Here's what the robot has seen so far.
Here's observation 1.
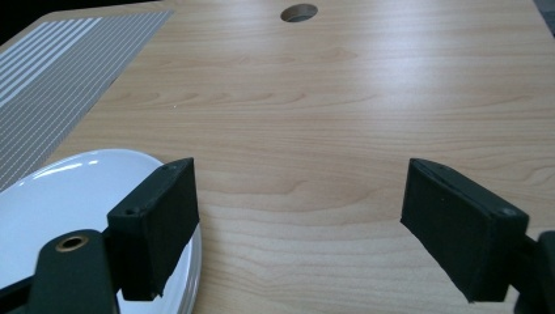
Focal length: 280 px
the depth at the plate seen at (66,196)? around 23.0 cm
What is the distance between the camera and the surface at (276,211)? around 20.5 cm
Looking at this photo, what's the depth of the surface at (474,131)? around 21.5 cm
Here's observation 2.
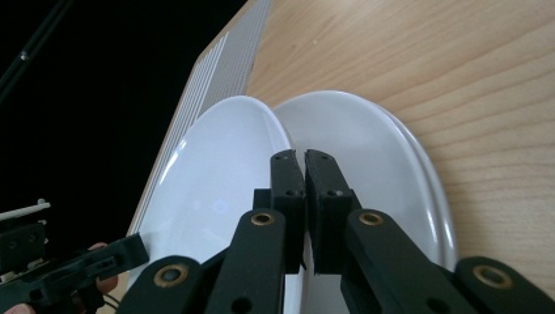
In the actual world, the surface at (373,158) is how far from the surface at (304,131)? around 5.9 cm
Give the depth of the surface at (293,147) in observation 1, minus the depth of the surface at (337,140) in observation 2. 7.9 cm
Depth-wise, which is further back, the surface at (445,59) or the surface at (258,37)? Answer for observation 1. the surface at (258,37)
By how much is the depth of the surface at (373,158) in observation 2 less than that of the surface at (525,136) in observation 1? 6.9 cm
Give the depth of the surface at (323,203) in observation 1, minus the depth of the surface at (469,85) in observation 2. 7.6 cm
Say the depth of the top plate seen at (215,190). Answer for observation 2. around 21.1 cm
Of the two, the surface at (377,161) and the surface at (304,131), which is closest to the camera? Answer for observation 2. the surface at (377,161)
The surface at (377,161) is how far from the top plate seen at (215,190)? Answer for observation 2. around 12.4 cm
